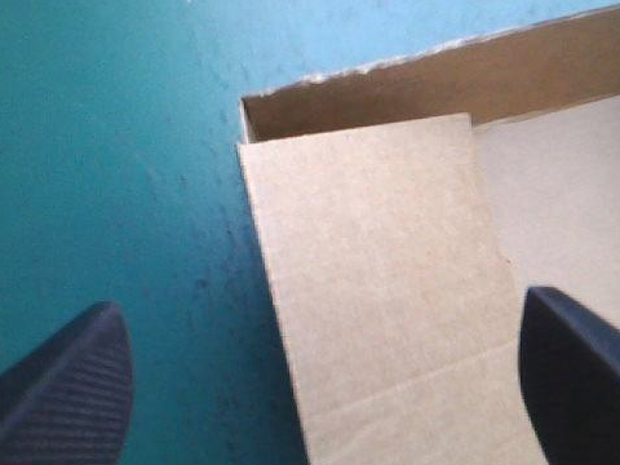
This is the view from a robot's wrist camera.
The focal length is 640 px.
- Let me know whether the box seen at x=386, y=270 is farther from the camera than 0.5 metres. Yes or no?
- no
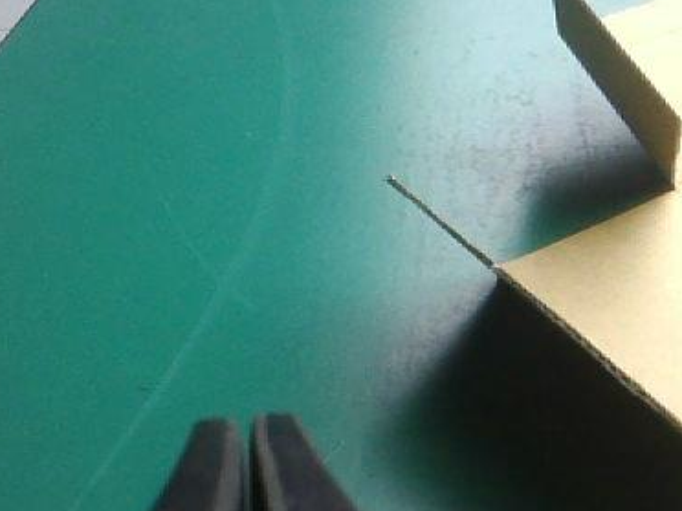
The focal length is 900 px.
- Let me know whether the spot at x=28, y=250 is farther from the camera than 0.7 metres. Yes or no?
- no
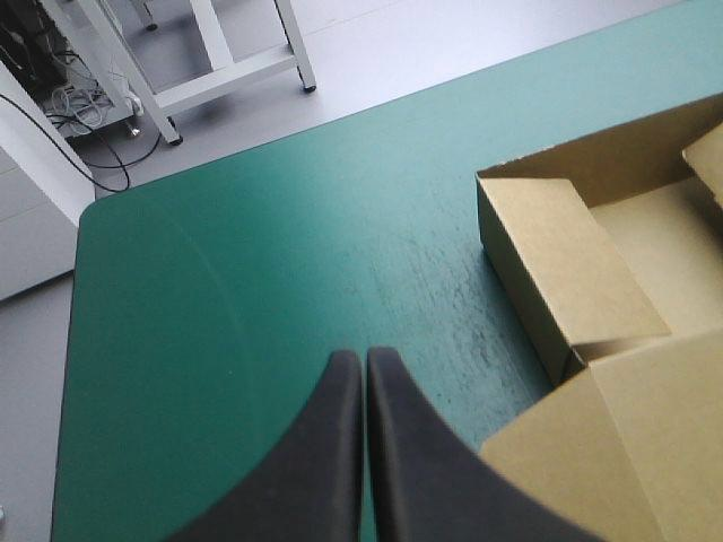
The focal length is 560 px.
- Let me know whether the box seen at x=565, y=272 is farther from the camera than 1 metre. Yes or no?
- no
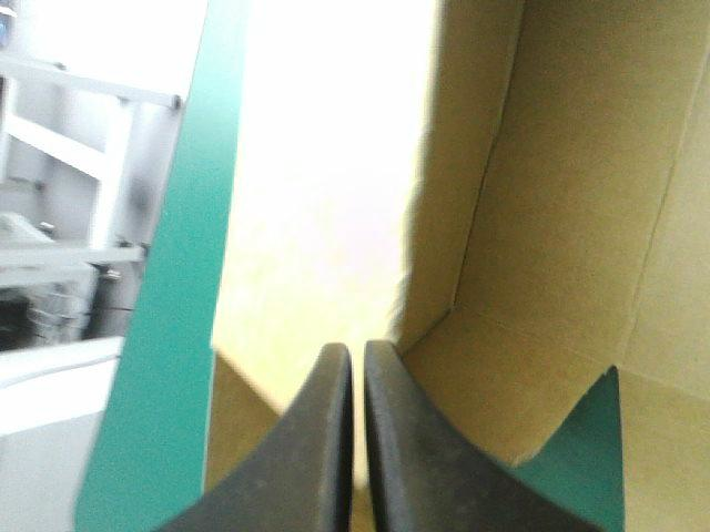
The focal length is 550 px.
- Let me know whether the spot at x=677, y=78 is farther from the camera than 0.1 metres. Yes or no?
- yes
